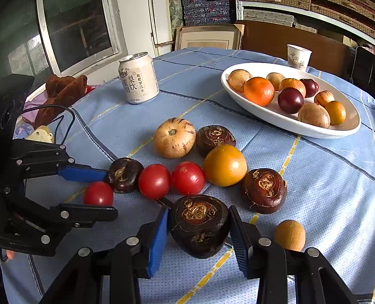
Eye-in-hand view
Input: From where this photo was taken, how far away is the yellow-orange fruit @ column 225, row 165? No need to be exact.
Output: I'd estimate 133mm.
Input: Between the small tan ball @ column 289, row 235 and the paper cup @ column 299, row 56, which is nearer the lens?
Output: That's the small tan ball.
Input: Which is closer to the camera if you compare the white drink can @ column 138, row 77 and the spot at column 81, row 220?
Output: Should be the spot at column 81, row 220.
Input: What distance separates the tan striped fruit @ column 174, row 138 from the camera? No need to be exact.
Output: It's 169mm away.
